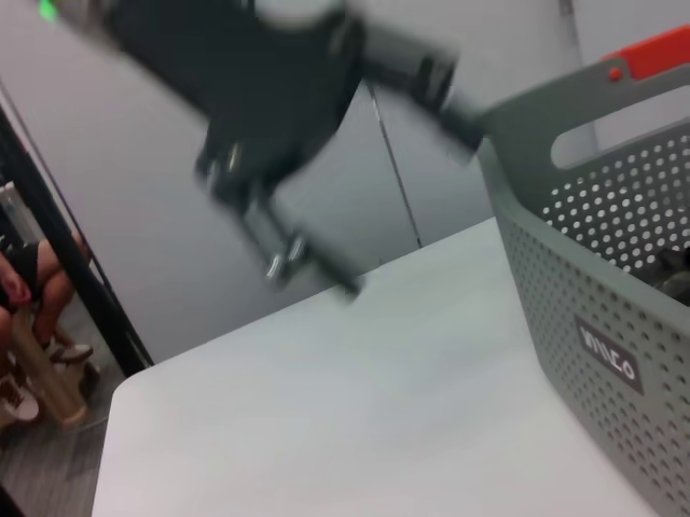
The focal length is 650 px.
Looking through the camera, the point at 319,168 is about 772 mm away.
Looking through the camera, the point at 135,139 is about 738 mm away.
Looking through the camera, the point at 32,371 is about 2032 mm away.
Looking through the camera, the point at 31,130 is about 733 mm away.
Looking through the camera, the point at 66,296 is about 2071 mm away.
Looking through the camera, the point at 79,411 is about 2119 mm away.
